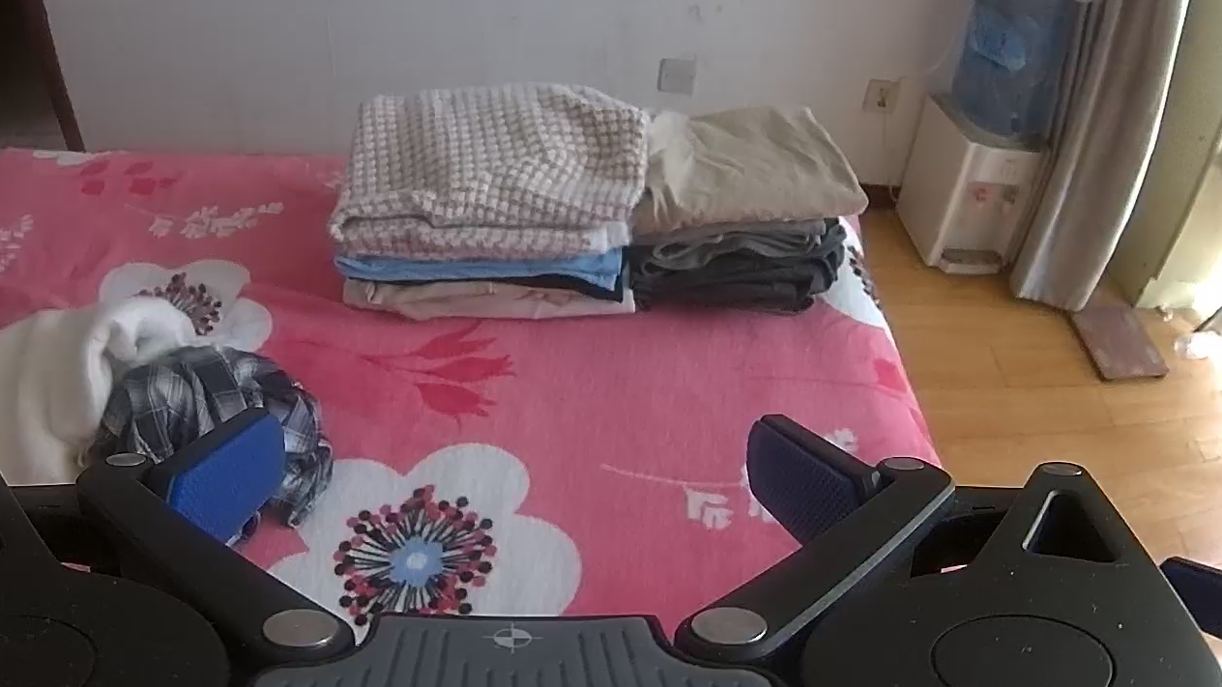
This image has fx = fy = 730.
<question>If the image centre were the origin and the x-axis pointed right, would the white garment at pixel [31, 390]'s x value be positive or negative?</question>
<answer>negative</answer>
<question>Suppose a sheet of paper hides the photo's left half. Would most of the white garment at pixel [31, 390] be hidden?</question>
<answer>yes</answer>
